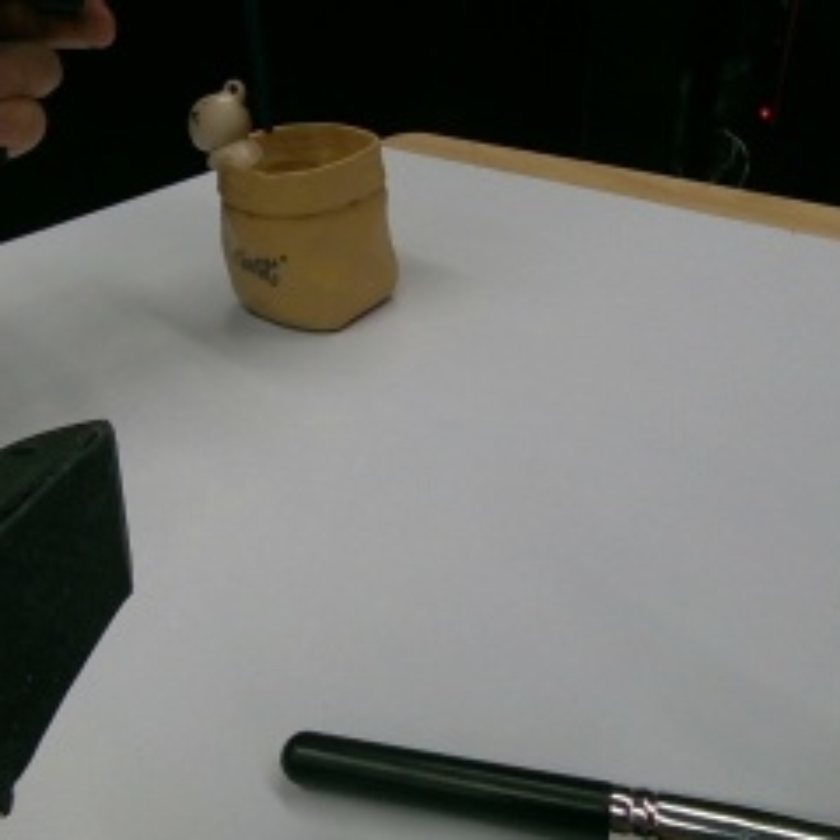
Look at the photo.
The small tan pot measures 7.8 cm across.
For the small tan pot versus the makeup brush at pixel (568, 806), closer to the camera is the makeup brush.
